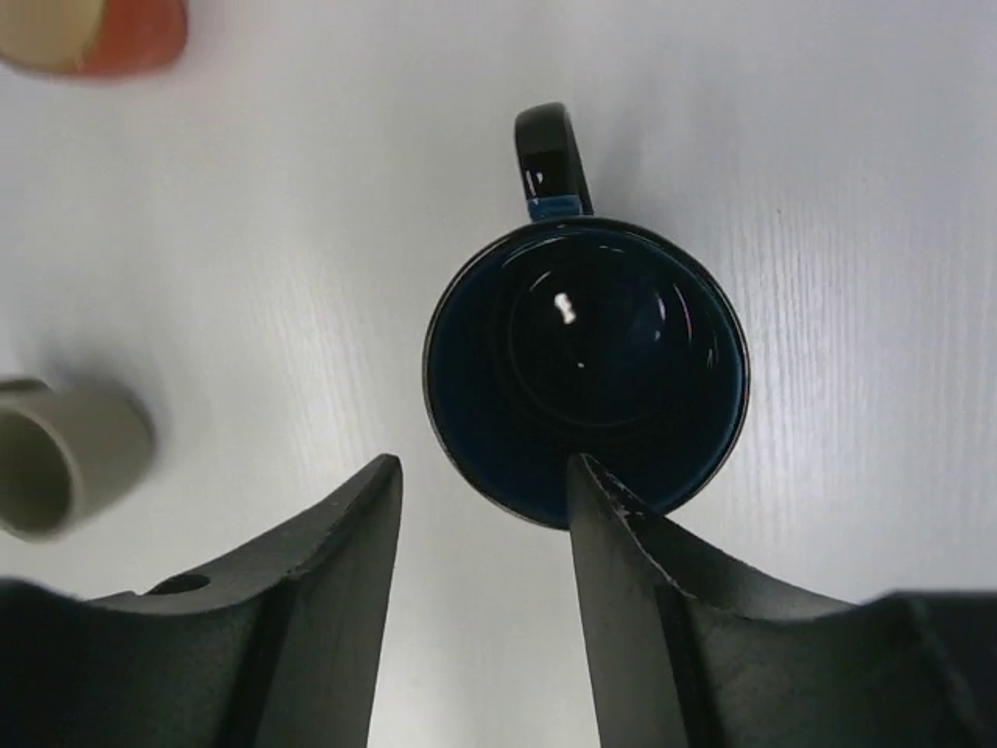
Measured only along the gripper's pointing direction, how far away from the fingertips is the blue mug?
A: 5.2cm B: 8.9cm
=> A
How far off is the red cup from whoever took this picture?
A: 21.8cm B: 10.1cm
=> A
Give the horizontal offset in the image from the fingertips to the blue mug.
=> 2.0cm to the right
